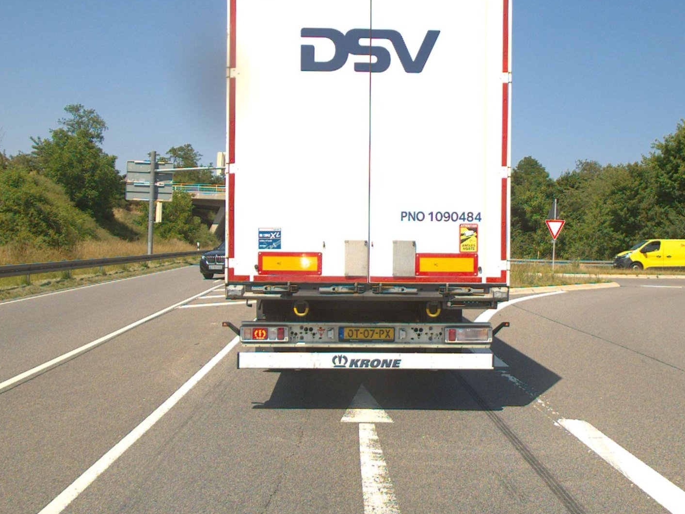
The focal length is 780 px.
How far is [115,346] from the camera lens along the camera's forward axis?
11.5 metres

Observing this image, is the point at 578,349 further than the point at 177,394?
Yes

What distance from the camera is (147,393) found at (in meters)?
8.03

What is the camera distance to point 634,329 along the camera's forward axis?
1485 cm

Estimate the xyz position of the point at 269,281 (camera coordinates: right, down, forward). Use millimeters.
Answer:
(-643, 211, 6983)

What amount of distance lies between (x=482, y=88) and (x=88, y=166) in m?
67.5

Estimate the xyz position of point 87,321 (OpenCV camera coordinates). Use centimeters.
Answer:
(-482, 115, 1503)

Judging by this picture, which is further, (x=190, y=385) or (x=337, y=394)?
(x=190, y=385)

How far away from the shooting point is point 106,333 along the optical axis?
42.8 feet

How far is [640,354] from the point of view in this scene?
11228 mm

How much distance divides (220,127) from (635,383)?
17.6 feet

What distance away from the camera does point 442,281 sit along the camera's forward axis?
22.9 feet

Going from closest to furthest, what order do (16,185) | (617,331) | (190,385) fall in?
(190,385)
(617,331)
(16,185)

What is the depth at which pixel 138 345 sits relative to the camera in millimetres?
11513

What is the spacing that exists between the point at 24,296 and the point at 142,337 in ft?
33.5

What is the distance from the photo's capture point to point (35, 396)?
7.89 metres

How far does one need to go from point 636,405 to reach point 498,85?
129 inches

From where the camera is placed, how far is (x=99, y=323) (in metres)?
14.6

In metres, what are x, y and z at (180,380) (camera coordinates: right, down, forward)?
(-1.80, 1.31, 8.77)

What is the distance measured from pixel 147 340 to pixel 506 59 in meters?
7.43

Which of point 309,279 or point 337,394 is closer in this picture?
point 309,279

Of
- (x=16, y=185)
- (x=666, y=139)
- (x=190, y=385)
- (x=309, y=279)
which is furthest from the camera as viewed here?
(x=666, y=139)

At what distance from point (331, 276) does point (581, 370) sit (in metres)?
4.26
